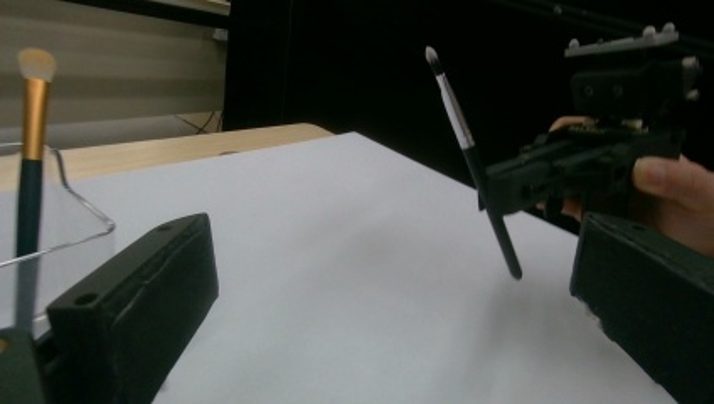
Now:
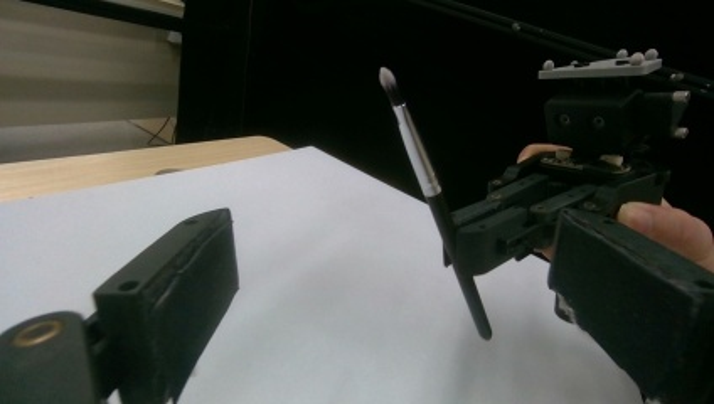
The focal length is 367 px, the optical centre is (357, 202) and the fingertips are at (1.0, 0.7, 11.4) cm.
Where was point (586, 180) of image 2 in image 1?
[607, 142]
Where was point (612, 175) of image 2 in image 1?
[631, 136]
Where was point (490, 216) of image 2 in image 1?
[518, 168]
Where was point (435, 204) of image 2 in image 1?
[469, 156]
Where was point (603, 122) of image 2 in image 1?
[622, 89]
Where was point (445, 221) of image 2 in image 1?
[479, 172]
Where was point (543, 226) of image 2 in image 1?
[563, 177]
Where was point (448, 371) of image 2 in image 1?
[482, 318]
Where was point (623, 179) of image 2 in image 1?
[641, 137]
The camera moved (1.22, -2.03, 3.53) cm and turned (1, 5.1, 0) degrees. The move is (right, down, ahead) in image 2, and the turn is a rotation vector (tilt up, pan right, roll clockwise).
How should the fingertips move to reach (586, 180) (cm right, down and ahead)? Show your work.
In image 1: (607, 142)
Lens distortion: small
With the camera's turn undone = (607, 142) rotated by (-1, -5.1, 0) degrees = (561, 152)
Shift in y = 152 - 180 = -28 px
Pixels from centre = 152 - 202 = -50 px
Depth = (focal length · move down - pixels from centre · move ahead) / shift = (367 · (-2.03) - (-50) · 3.53) / (-28) = (-745.01 - (-176.5)) / (-28) = -568.51 / (-28) = 20.3 cm
Right of the camera = (x - centre x) · depth / focal length = (586 - 357) · 20.3 / 367 = 12.7 cm
Down from the camera = (y - centre y) · depth / focal length = (180 - 202) · 20.3 / 367 = -1.2 cm
Offset = (right, down, depth) - fingertips = (12.7, -1.2, 20.3) - (1.0, 0.7, 11.4) = (11.7, -1.9, 8.9) cm
Is that point where the fingertips would close? no
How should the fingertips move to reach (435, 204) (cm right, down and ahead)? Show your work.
In image 1: (469, 156)
Lens distortion: small
With the camera's turn undone = (469, 156) rotated by (-1, -5.1, 0) degrees = (434, 163)
Shift in y = 163 - 204 = -41 px
Pixels from centre = 163 - 202 = -39 px
Depth = (focal length · move down - pixels from centre · move ahead) / shift = (367 · (-2.03) - (-39) · 3.53) / (-41) = (-745.01 - (-137.67)) / (-41) = -607.34 / (-41) = 14.8 cm
Right of the camera = (x - centre x) · depth / focal length = (435 - 357) · 14.8 / 367 = 3.1 cm
Down from the camera = (y - centre y) · depth / focal length = (204 - 202) · 14.8 / 367 = 0.1 cm
Offset = (right, down, depth) - fingertips = (3.1, 0.1, 14.8) - (1.0, 0.7, 11.4) = (2.1, -0.6, 3.4) cm
Is that point where the fingertips would close? no
